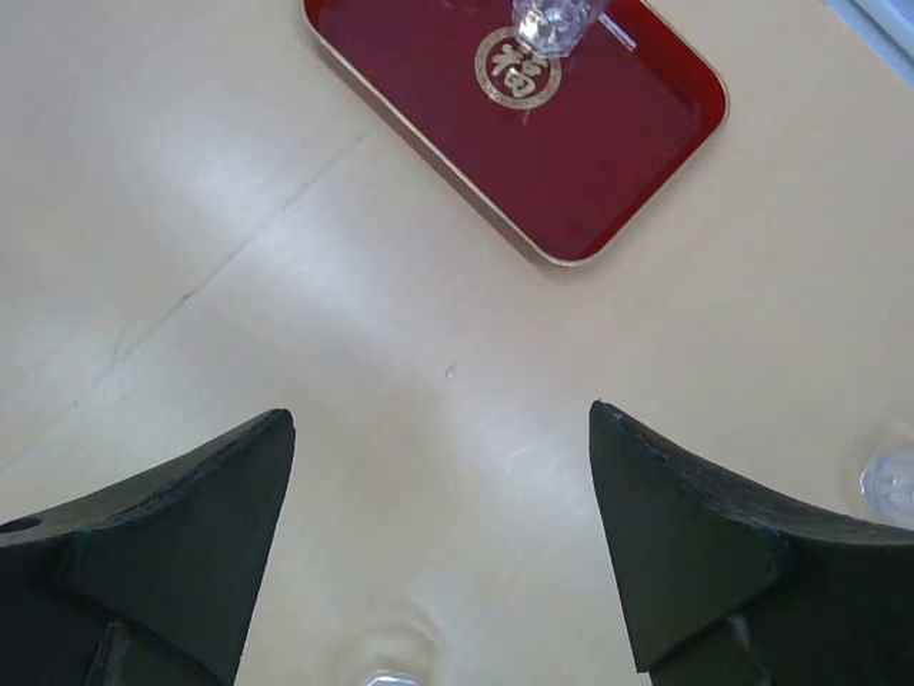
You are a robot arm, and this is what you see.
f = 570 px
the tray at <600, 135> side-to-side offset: Right 9.5 cm.
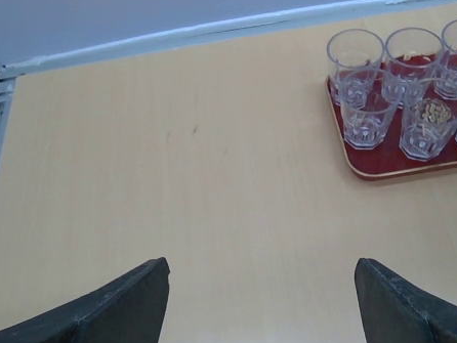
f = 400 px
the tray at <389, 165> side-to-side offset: Right 13.3 cm.
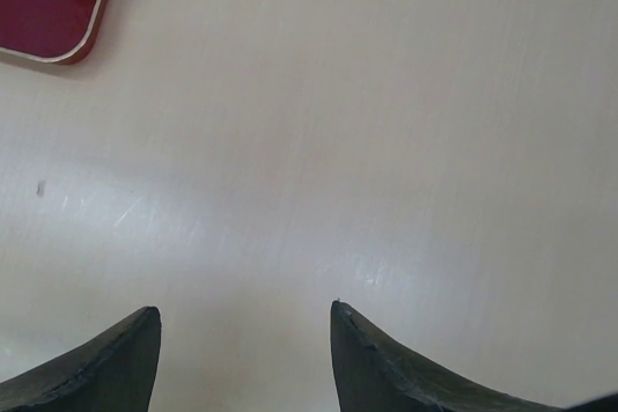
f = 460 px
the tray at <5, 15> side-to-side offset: Left 17.8 cm.
